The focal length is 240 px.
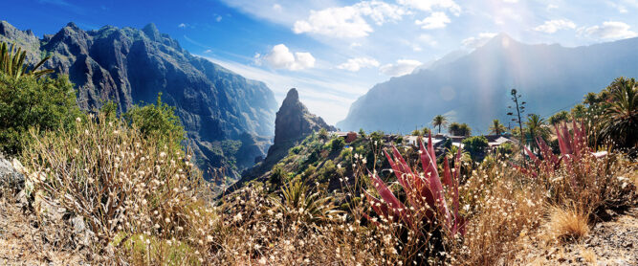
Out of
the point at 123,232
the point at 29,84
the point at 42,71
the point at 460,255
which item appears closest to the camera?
the point at 460,255

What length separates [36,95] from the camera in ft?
46.7

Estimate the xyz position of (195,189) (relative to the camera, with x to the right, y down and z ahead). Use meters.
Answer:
(-2.06, 0.95, 4.04)

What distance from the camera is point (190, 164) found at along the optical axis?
341cm

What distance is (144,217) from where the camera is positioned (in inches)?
111

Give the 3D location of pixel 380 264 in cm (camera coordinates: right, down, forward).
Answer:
(65, 141, 258)

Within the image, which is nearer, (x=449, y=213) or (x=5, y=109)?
(x=449, y=213)

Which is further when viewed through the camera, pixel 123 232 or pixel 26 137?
pixel 26 137

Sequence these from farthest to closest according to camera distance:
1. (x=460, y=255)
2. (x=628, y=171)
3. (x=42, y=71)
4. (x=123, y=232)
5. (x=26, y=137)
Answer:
(x=42, y=71) > (x=26, y=137) > (x=628, y=171) > (x=123, y=232) > (x=460, y=255)

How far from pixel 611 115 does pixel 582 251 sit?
1167 centimetres

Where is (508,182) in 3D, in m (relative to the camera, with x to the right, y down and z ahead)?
(2.96, 0.77, 3.77)

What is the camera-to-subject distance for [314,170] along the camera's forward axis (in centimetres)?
5809

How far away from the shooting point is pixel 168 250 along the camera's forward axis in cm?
287

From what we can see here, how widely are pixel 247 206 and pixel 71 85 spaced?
83.5ft

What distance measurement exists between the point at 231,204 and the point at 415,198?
2389 millimetres

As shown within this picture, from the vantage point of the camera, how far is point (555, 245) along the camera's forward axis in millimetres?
2967

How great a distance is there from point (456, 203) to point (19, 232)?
7005 mm

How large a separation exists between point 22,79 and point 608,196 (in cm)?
2485

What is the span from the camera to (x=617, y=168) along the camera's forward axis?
3.63 meters

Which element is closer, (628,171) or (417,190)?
(417,190)

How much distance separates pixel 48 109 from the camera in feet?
48.4

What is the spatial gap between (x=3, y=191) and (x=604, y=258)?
29.9ft

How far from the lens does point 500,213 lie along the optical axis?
289 cm
